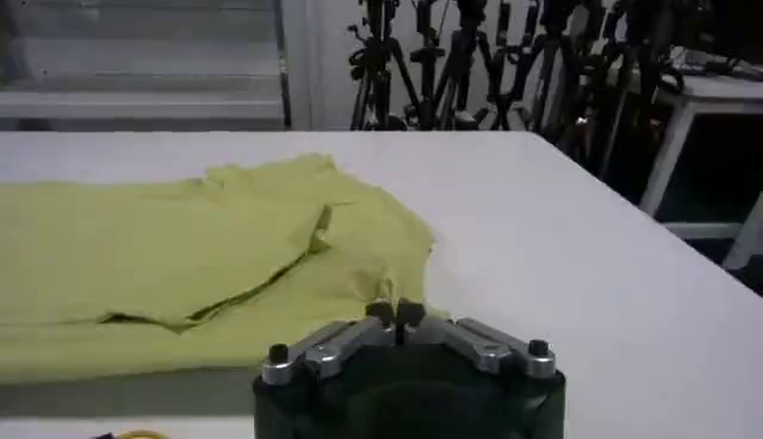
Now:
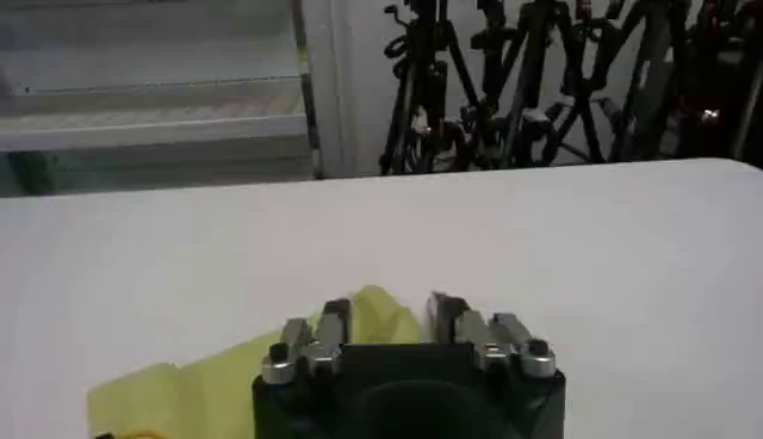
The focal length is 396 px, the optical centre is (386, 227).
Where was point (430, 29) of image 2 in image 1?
[378, 44]
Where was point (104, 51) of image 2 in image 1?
[115, 45]
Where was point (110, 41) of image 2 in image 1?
[121, 37]
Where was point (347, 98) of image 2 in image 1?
[318, 97]
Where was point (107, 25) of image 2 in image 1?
[120, 24]
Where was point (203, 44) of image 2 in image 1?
[200, 45]
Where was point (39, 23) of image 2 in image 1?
[62, 19]
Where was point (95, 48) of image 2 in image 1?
[108, 42]
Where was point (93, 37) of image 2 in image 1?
[107, 33]
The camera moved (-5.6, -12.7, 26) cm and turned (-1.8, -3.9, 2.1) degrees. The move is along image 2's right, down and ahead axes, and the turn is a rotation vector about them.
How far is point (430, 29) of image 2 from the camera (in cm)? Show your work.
Same point in image 1: (378, 44)
Lens distortion: small
Without the rotation = (378, 44) rotated by (1.8, 3.9, -2.1) degrees = (398, 29)
Shift in x = 398 - 430 = -32 px
Pixels from centre = 398 - 386 = 12 px
Depth = (focal length * move right - pixels from centre * move ahead) / shift = (396 * (-5.6) - 12 * 26) / (-32) = (-2217.6 - 312) / (-32) = -2529.6 / (-32) = 79.0 cm
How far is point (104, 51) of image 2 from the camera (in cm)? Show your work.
Same point in image 1: (115, 45)
Lens distortion: small
Without the rotation = (115, 45) rotated by (1.8, 3.9, -2.1) degrees = (143, 47)
Shift in x = 143 - 104 = 39 px
Pixels from centre = 143 - 386 = -243 px
Depth = (focal length * move right - pixels from centre * move ahead) / shift = (396 * (-5.6) - (-243) * 26) / 39 = (-2217.6 - (-6318)) / 39 = 4100.4 / 39 = 105.1 cm
